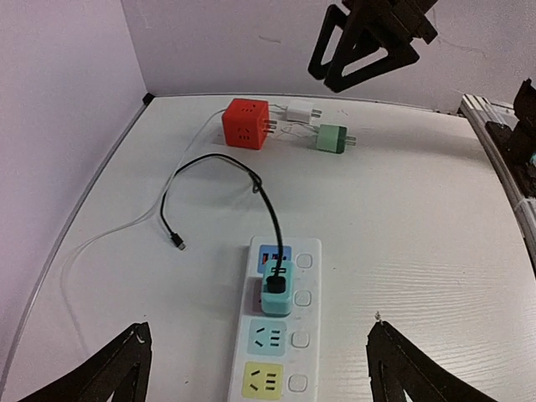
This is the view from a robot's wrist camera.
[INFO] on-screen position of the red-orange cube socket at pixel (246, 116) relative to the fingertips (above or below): above
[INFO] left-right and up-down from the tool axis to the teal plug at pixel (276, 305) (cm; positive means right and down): [+1.4, +9.4]
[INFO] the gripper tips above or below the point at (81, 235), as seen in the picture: below
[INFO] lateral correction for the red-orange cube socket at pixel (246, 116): left
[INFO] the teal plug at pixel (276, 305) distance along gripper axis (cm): 10.6
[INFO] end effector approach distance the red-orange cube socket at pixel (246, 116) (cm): 36.1
